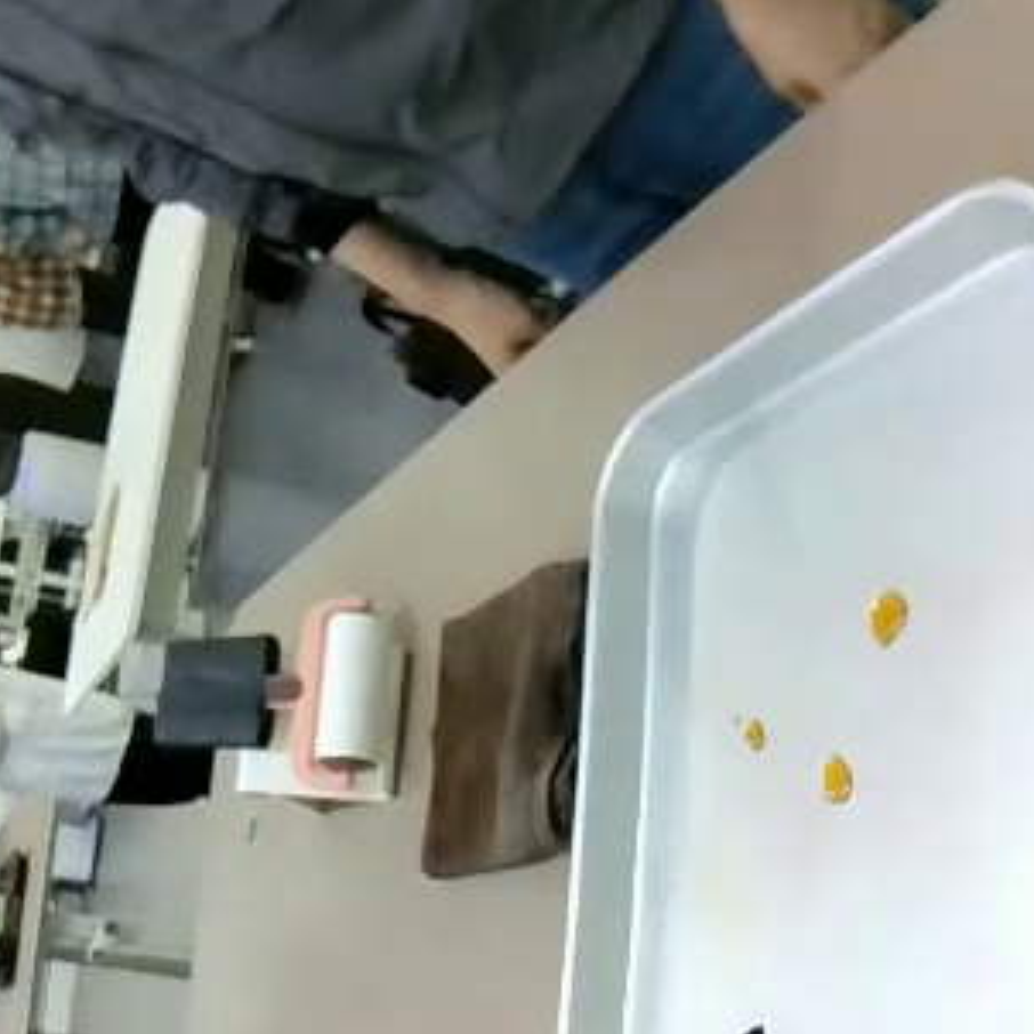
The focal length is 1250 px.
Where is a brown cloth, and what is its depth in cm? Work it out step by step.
Position in the image: (511, 655)
Endpoints: (494, 872), (518, 582)
Span in pixels = √((518 - 494)² + (872 - 582)²) = 291 px
Actual span ≈ 16.5 cm
Distance from the camera = focal length · actual span / span in pixels = 1250 · 16.5 / 291 = 70.9 cm
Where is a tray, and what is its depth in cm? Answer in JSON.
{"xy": [943, 929], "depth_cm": 38.4}
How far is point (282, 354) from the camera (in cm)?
417.8
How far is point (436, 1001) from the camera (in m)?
0.736
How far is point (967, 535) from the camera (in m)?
0.404
